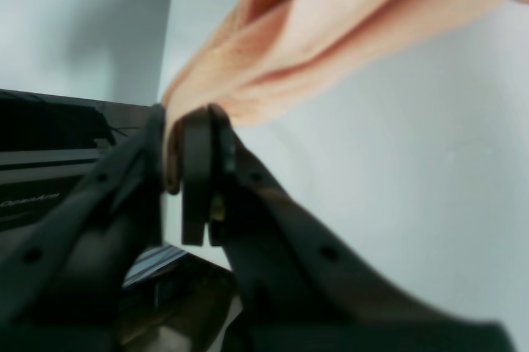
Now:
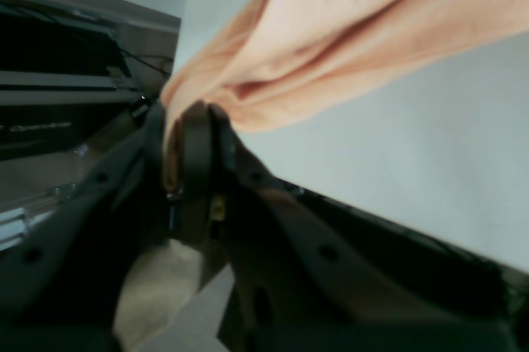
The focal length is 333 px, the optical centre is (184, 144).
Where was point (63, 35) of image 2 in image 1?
[52, 113]
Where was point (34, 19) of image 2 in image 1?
[25, 101]
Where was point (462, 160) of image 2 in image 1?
[367, 262]
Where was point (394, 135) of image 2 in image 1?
hidden
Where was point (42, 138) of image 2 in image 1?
[31, 210]
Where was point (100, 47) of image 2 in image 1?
[87, 121]
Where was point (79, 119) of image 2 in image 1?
[67, 190]
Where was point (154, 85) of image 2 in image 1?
hidden
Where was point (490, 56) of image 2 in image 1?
[374, 183]
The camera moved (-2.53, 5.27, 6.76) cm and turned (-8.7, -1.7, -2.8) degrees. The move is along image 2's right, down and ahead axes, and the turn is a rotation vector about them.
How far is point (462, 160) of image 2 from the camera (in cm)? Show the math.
In image 1: (367, 262)
Lens distortion: small
Without the rotation = (367, 262) rotated by (8.7, 1.7, 2.8) degrees = (367, 218)
Shift in x = 367 − 462 = -95 px
Pixels from centre = 367 − 184 = 183 px
Depth = (focal length × move right − pixels from centre × move ahead) / shift = (333 × (-2.53) − 183 × 6.76) / (-95) = (-842.49 − 1237.08) / (-95) = -2079.57 / (-95) = 21.9 cm
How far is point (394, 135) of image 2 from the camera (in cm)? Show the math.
In image 1: hidden, so can't triangulate
Depth ≈ 23.6 cm
